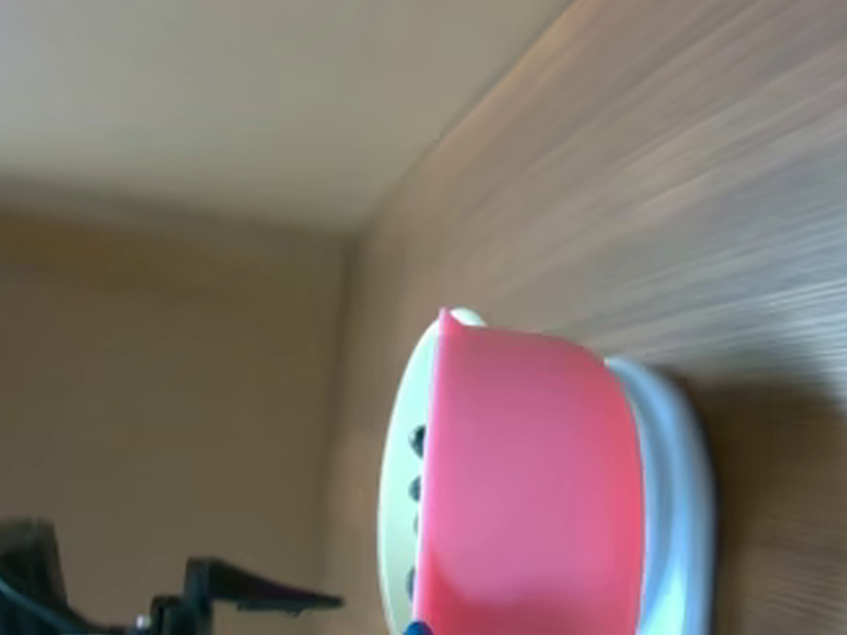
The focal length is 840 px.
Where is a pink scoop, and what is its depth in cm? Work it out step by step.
Position in the image: (533, 522)
Edge pixels: (422, 521), (641, 533)
Size in pixels = √((641 − 422)² + (533 − 521)²) = 219 px
Actual size ≈ 3.5 cm
Depth = focal length × actual size / size in pixels = 840 × 3.5 / 219 = 13.4 cm
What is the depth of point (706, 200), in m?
0.382
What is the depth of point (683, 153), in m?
0.404
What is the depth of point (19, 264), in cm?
102.6
